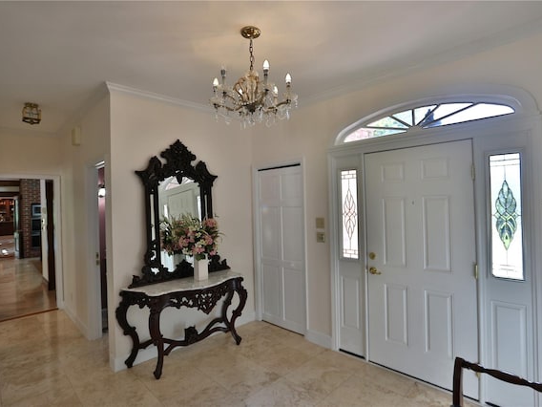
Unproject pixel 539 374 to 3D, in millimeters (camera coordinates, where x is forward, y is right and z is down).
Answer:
(2132, 1881, 1192)

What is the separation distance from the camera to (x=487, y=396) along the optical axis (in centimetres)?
235

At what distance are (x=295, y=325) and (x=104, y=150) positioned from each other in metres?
2.94

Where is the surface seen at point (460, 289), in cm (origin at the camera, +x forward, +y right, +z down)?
(251, 156, 71)

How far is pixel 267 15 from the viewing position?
1978 millimetres

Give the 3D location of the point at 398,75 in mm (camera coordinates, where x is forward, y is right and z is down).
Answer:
(2808, 1175, -1174)

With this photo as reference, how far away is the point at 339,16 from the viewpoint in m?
2.01

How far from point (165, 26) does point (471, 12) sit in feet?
6.68

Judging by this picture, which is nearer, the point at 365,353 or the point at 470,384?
the point at 470,384

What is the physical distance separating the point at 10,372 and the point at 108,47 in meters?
3.22

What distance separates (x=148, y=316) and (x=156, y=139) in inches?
74.6

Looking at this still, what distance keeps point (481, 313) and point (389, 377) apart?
100cm

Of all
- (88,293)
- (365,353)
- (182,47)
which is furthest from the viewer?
(88,293)

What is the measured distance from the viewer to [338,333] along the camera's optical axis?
330 centimetres

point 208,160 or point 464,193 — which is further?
point 208,160

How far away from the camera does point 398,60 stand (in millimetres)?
2625

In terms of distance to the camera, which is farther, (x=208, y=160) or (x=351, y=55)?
(x=208, y=160)

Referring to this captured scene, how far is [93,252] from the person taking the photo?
375 centimetres

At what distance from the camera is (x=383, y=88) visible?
2.93 meters

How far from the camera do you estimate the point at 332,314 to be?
3.32 metres

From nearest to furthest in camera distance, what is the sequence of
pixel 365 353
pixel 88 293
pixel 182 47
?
pixel 182 47 → pixel 365 353 → pixel 88 293

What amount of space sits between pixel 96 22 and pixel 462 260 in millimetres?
3218

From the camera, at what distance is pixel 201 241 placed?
3.29 metres
